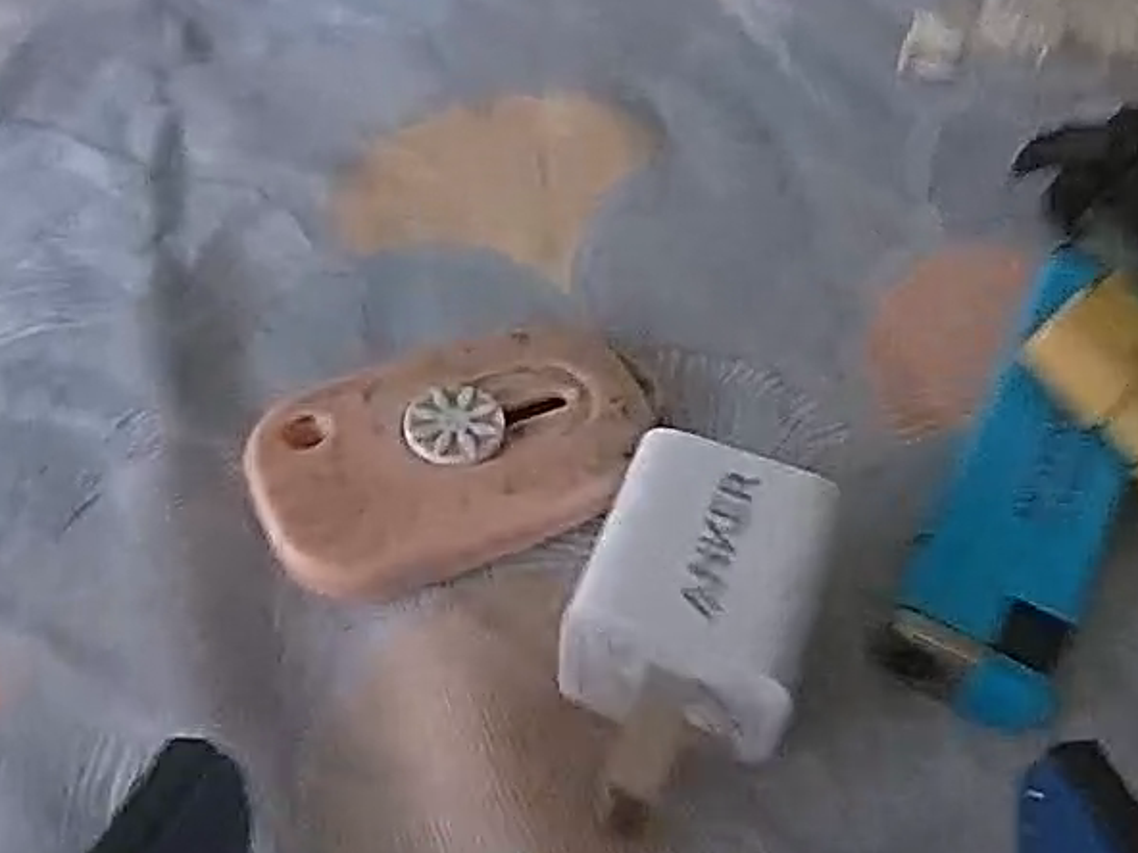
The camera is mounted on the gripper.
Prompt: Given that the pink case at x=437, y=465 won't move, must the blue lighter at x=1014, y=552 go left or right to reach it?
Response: left

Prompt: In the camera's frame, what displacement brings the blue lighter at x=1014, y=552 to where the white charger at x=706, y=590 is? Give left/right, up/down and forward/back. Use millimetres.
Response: left 42, down 2 and back 21

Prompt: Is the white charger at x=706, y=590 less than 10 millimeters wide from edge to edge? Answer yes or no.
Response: no

